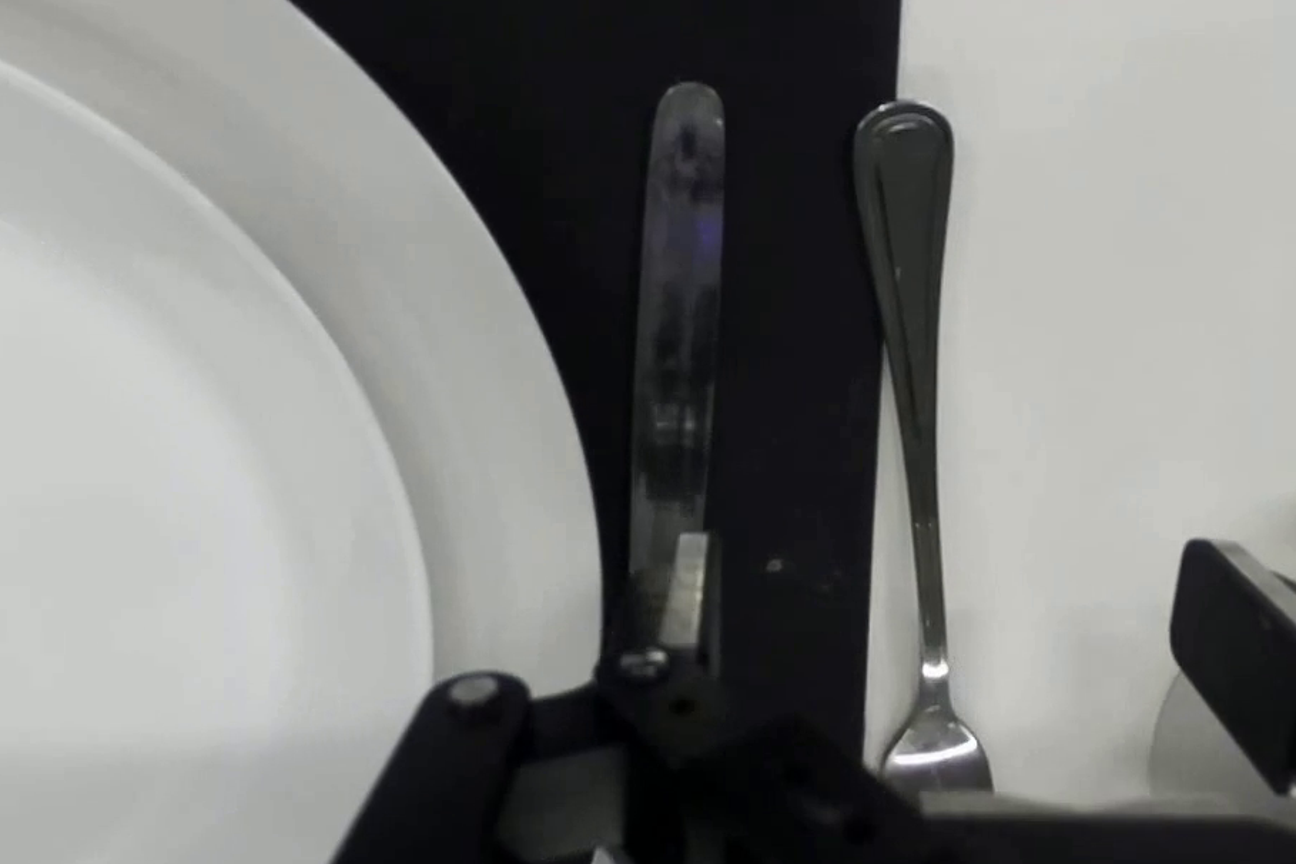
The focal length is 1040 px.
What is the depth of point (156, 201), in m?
0.157
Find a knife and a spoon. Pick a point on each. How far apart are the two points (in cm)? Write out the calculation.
Knife: at (680, 317), depth: about 19.3 cm
Spoon: at (918, 417), depth: about 20.5 cm
Offset across the image: about 4.9 cm
Depth offset = 20.5 - 19.3 = 1.2 cm
Distance = sqrt(offset across the image^2 + depth offset^2) = sqrt(4.9^2 + 1.2^2) = 5.0 cm
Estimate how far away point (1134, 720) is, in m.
0.231
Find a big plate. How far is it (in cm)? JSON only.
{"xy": [502, 446], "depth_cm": 17.4}
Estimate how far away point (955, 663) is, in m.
0.223
